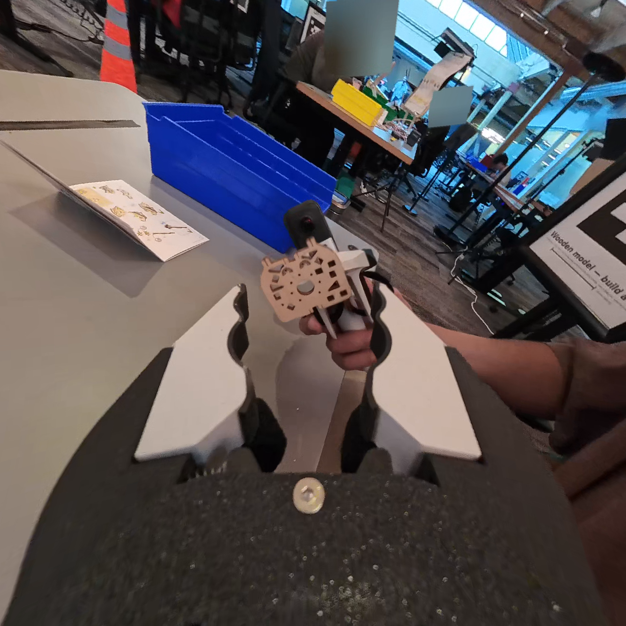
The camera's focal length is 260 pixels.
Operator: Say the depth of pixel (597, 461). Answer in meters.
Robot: 0.230 m.
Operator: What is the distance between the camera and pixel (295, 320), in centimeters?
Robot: 37.7 cm.
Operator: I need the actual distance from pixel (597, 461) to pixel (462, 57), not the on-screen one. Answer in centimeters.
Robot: 268.7 cm.
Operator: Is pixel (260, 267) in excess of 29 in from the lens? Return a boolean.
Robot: False
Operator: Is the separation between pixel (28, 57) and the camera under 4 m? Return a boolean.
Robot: True
